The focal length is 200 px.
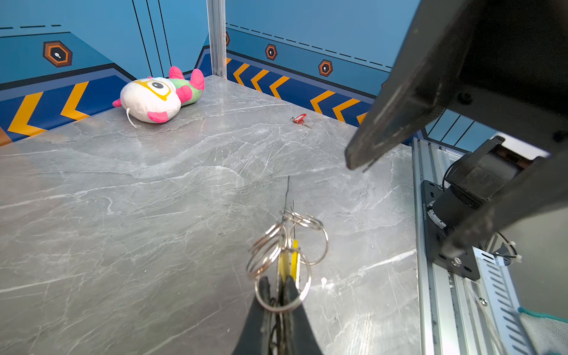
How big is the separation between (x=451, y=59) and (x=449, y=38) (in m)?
0.017

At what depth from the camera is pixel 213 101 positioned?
0.585m

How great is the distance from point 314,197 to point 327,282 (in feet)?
0.461

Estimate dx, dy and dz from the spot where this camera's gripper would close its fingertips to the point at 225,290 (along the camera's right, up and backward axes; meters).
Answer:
(-0.061, -0.082, -0.148)

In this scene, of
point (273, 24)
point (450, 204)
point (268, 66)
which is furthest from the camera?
point (268, 66)

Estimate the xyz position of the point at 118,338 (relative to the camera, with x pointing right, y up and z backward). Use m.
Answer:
(-0.158, -0.154, -0.199)

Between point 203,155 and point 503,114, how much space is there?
0.408 metres

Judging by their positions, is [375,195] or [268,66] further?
[268,66]

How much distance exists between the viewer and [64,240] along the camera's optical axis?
0.256 meters

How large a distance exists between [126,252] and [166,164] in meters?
0.166

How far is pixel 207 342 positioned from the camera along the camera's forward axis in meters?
0.206

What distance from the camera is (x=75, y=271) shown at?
0.770 feet

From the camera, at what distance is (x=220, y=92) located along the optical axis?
2.104ft

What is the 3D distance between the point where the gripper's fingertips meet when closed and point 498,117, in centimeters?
13.5

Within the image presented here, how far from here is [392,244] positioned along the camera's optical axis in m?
0.322

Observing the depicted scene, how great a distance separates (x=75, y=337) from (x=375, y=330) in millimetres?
318

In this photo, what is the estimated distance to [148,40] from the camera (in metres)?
0.543

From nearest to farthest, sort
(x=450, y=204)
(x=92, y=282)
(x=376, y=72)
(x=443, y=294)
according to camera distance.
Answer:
(x=92, y=282) → (x=443, y=294) → (x=450, y=204) → (x=376, y=72)

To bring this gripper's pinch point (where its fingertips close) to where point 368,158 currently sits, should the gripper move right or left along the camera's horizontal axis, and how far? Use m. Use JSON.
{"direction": "right", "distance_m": 0.045}

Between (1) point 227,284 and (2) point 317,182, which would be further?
(2) point 317,182

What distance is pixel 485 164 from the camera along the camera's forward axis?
270 millimetres

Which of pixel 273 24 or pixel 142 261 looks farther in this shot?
pixel 273 24

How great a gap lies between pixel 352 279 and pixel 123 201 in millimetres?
357

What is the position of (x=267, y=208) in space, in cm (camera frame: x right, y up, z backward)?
(-1.5, -5.5, -33.8)

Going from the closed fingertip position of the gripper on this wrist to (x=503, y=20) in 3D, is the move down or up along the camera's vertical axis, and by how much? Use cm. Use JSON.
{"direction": "up", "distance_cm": 10.7}

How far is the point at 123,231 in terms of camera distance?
27.5cm

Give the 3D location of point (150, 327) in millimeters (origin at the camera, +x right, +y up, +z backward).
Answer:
(-132, -150, -208)
